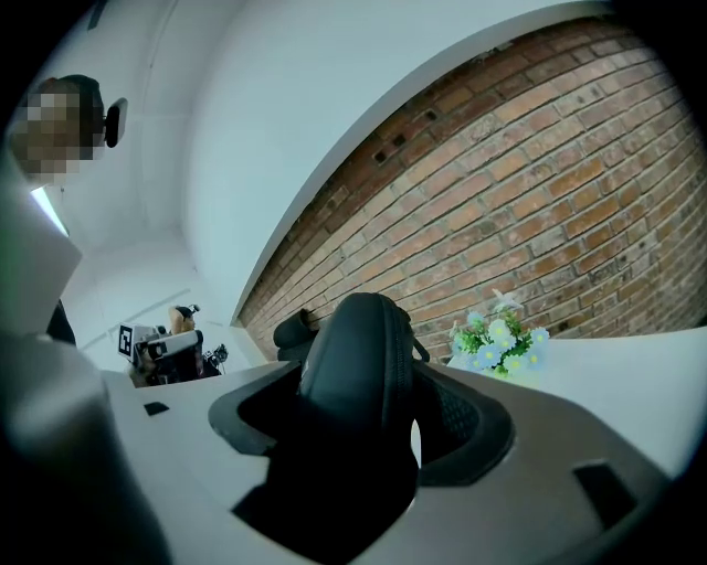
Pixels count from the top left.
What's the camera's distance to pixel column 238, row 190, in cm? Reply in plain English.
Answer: Looking through the camera, pixel column 238, row 190 is about 66.0 cm away.
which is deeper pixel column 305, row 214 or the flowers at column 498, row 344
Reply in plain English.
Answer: Of pixel column 305, row 214 and the flowers at column 498, row 344, the one with the larger depth is pixel column 305, row 214.
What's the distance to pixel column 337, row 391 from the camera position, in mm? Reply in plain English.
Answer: The camera is separated from pixel column 337, row 391 by 74 mm.
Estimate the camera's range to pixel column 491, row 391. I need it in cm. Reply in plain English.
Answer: The camera sees pixel column 491, row 391 at a depth of 5.3 cm.
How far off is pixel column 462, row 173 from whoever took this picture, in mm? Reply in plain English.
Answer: Relative to the camera, pixel column 462, row 173 sits at a depth of 361 mm.
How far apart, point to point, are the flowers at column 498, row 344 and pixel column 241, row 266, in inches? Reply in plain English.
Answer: Measured in 3D, the distance from the flowers at column 498, row 344 to pixel column 241, row 266 is 46.3 in.
